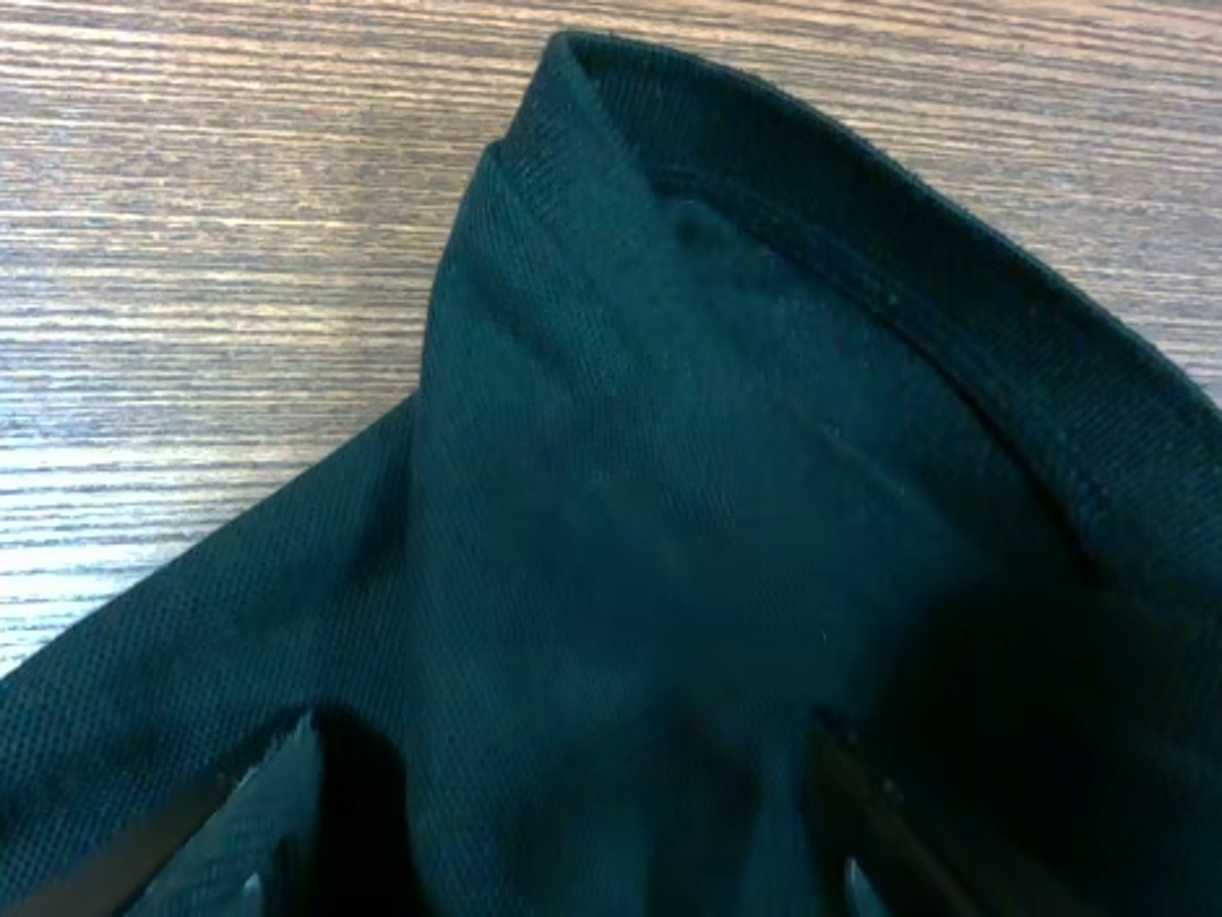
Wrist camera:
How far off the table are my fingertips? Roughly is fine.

I'd estimate 15 mm.

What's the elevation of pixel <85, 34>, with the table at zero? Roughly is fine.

Its height is 0 mm.

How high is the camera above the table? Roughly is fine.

The camera is at 115 mm.

